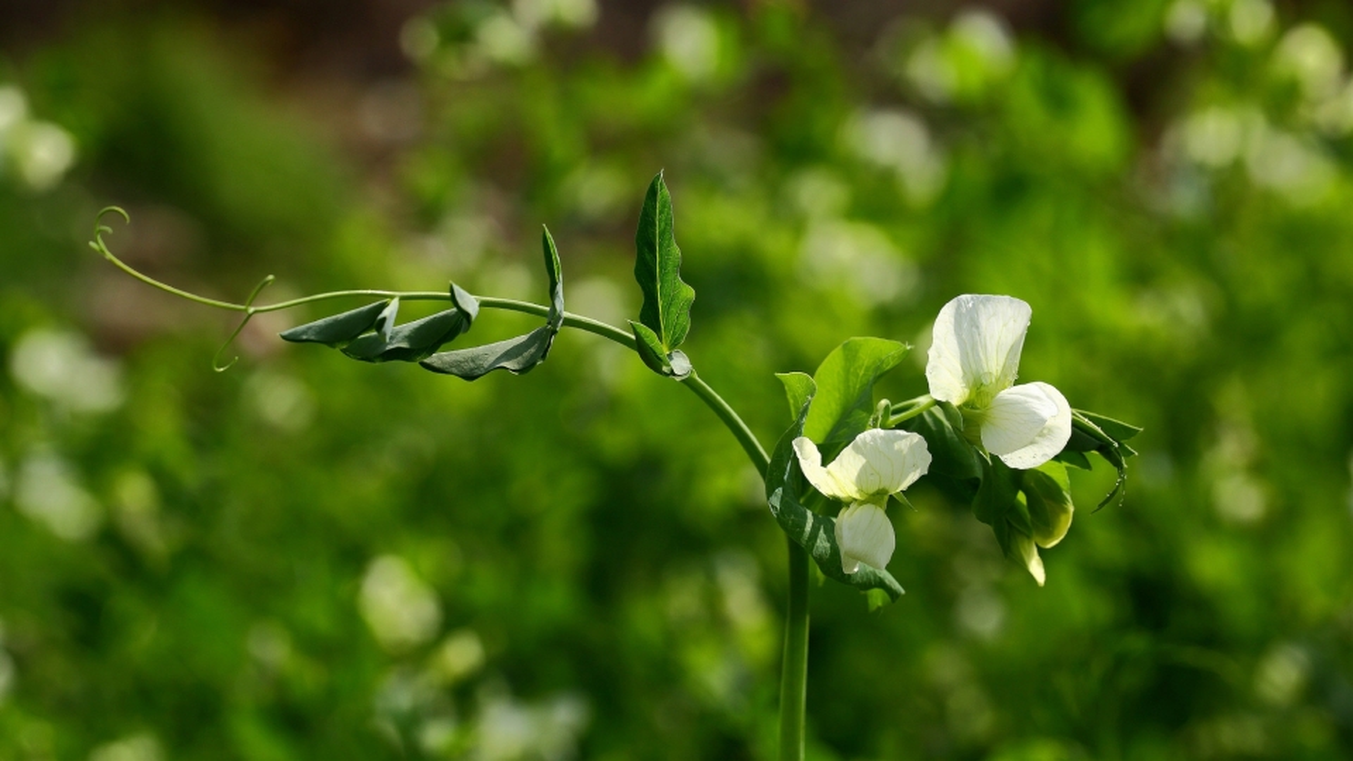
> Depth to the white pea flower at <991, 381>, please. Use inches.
About 11.9 in from the camera.
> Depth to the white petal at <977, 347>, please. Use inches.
About 11.8 in from the camera.
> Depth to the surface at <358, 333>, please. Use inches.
About 11.6 in from the camera.
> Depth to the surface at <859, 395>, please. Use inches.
About 12.0 in from the camera.
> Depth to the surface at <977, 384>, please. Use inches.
About 11.9 in from the camera.
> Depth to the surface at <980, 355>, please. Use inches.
About 11.9 in from the camera.
